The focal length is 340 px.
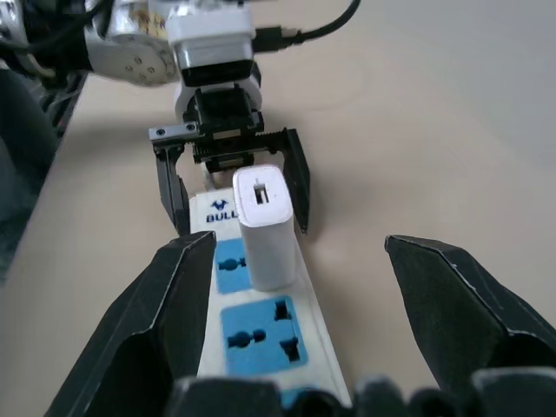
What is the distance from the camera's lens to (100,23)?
24.8 cm

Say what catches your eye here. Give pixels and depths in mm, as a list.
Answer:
- charger (265, 227): 137 mm

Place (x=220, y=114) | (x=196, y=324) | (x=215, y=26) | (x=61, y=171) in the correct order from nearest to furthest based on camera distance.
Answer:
(x=196, y=324), (x=215, y=26), (x=220, y=114), (x=61, y=171)

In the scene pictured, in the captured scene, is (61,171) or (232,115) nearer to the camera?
(232,115)

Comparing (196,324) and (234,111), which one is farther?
(234,111)

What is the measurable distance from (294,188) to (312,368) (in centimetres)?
11.7

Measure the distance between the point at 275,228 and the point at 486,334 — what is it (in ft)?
0.283

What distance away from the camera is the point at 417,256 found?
0.285ft

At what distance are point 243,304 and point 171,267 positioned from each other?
0.090 m

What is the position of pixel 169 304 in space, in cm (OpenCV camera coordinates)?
(-1.9, 1.8, 6.3)

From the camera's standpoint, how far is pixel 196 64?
0.179 m

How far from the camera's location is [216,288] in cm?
16.3

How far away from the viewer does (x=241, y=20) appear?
0.172 metres

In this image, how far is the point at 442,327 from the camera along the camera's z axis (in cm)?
7.4

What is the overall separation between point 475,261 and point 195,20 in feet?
0.535

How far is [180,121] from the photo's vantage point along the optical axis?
0.252 meters

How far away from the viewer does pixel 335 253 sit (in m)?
0.221

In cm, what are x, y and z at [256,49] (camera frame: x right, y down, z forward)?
(-1.0, -9.4, 20.5)
